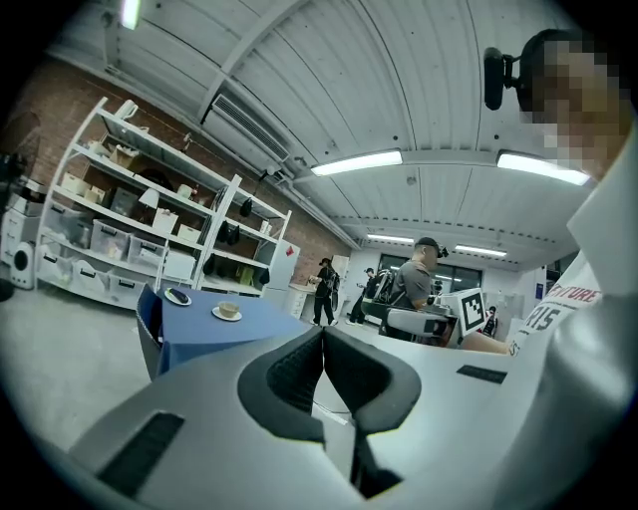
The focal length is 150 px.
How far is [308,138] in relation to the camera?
1816 millimetres

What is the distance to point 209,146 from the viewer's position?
5.588 ft

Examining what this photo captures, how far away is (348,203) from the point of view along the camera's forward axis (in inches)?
131.47

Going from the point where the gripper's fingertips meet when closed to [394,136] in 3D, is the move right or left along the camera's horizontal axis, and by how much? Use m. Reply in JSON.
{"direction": "right", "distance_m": 0.856}

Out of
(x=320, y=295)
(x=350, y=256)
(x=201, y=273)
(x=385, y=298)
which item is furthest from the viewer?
(x=350, y=256)

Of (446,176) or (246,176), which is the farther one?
(246,176)

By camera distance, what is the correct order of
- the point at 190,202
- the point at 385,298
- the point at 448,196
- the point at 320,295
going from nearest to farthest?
1. the point at 385,298
2. the point at 190,202
3. the point at 448,196
4. the point at 320,295

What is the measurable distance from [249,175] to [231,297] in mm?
2258

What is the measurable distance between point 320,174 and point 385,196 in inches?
54.09

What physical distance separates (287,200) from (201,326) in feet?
9.814

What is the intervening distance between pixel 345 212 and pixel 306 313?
8.861 ft

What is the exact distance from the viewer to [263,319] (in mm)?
802

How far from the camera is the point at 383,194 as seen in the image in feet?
8.494

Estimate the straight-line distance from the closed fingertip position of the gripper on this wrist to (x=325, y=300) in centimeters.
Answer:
342.2

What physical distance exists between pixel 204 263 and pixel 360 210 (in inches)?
128.11

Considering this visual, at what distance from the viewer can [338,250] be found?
5.041m

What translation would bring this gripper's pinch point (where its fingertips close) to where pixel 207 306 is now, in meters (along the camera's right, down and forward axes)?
(-0.598, 0.230, 0.558)

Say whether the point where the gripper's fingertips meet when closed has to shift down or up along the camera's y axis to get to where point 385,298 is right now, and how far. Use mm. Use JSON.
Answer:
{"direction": "down", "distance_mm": 276}

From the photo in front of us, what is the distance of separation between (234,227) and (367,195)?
7.881ft

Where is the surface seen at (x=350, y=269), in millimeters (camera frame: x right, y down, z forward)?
(1141, 611, 5476)

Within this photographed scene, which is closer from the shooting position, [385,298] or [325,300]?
[385,298]

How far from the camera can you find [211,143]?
1713 millimetres

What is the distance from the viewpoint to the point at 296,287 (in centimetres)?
317.7

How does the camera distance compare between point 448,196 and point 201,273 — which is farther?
point 448,196

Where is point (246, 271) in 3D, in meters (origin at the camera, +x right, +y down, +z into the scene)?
(-1.117, 0.285, 2.178)

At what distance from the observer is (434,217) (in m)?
2.619

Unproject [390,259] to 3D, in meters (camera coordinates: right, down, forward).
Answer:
(2.484, 0.230, 5.008)
